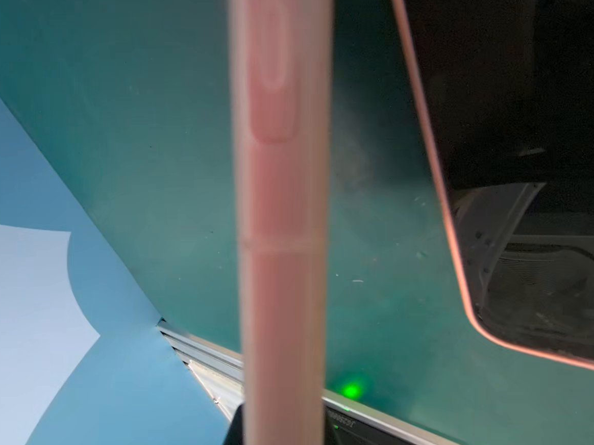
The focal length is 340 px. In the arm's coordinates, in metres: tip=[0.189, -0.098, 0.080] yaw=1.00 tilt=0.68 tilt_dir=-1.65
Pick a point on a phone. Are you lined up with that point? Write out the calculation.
Phone: pixel (589, 4)
Spot straight below the gripper: (391, 237)
Error right in the image ≈ 0.023 m
Error up in the image ≈ 0.084 m
Image right, in the arm's axes = (cos(yaw), sin(yaw)) = (cos(1.00), sin(1.00)) = (0.540, 0.841)
Image up, in the arm's axes = (-sin(yaw), cos(yaw)) = (-0.841, 0.540)
Move = error right · image right + error up · image up = 0.023 · (0.540, 0.841) + 0.084 · (-0.841, 0.540) = (-0.058, 0.065) m
Goal = tip + move = (0.189, -0.098) + (-0.058, 0.065) = (0.131, -0.033) m
Length of the move = √((-0.058)² + 0.065²) = 0.087 m
Lined up (within 0.02 m)? 0.087 ≥ 0.02, so no
